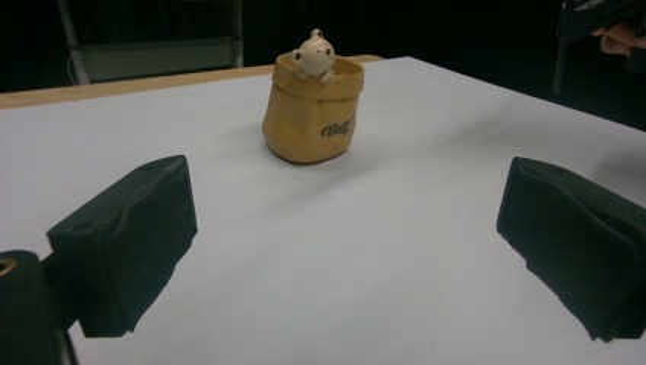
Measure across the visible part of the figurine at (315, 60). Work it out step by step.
True size ≈ 3.3 cm
Edges: (299, 77), (332, 44)
Size in the image = √((332 - 299)² + (77 - 44)²) = 47 px
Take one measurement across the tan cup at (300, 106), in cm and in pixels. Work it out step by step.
True size ≈ 7.5 cm
Edges: (270, 100), (356, 117)
Size in the image = √((356 - 270)² + (117 - 100)²) = 88 px
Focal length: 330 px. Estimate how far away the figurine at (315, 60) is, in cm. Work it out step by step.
Distance from the camera = focal length × true size / size in the image = 330 × 3.3 / 47 = 23.2 cm
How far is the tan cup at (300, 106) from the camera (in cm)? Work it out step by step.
Distance from the camera = focal length × true size / size in the image = 330 × 7.5 / 88 = 28.1 cm
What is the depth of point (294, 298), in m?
0.177
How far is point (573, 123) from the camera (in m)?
0.472
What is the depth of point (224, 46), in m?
1.795
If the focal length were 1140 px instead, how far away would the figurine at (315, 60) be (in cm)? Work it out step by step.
Distance from the camera = focal length × true size / size in the image = 1140 × 3.3 / 47 = 80.0 cm
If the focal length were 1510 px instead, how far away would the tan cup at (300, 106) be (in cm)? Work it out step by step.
Distance from the camera = focal length × true size / size in the image = 1510 × 7.5 / 88 = 128.7 cm
